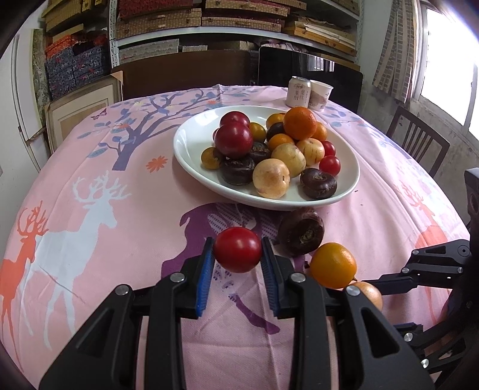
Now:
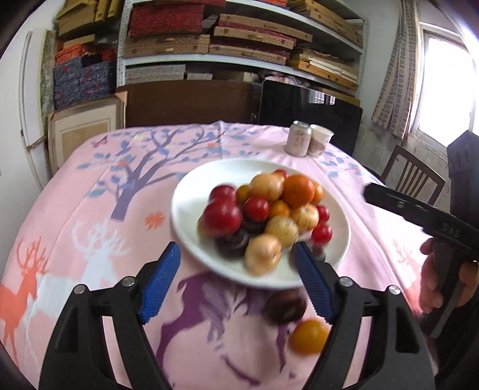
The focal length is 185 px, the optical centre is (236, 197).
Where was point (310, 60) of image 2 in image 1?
[306, 26]
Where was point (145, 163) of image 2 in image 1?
[146, 121]
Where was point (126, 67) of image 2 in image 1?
[119, 48]
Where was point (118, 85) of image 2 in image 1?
[113, 66]
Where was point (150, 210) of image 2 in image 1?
[152, 156]
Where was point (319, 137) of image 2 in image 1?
[319, 89]
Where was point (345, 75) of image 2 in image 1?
[343, 41]
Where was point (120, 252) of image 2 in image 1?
[120, 196]
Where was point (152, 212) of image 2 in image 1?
[154, 158]
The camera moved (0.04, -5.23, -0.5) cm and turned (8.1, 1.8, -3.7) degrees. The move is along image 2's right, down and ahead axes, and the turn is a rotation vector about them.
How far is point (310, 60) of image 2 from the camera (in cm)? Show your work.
In image 1: (306, 26)
Lens distortion: too large to triangulate
Depth by eye: about 98.2 cm
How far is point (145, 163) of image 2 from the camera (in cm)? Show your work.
In image 1: (146, 121)
Lens distortion: too large to triangulate
Depth by eye: about 35.9 cm
